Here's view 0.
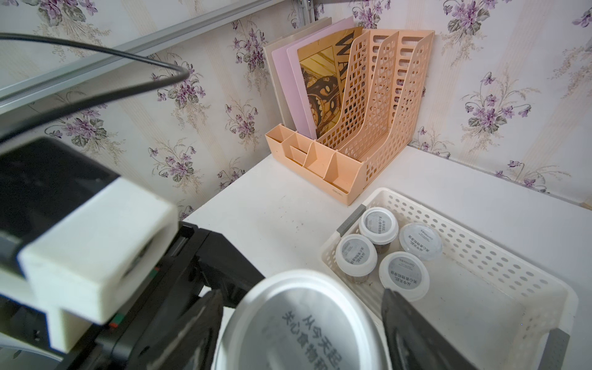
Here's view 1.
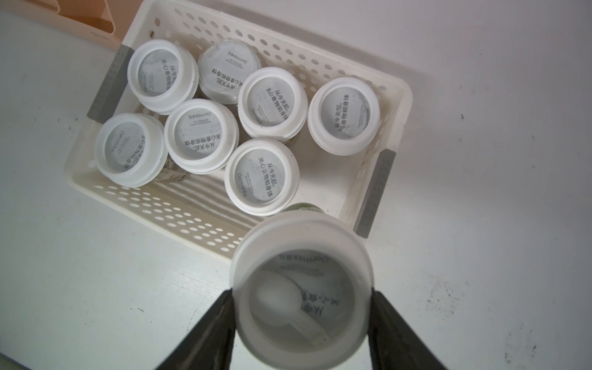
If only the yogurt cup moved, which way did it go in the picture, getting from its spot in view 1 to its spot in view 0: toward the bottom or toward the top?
toward the bottom

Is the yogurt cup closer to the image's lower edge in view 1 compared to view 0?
no

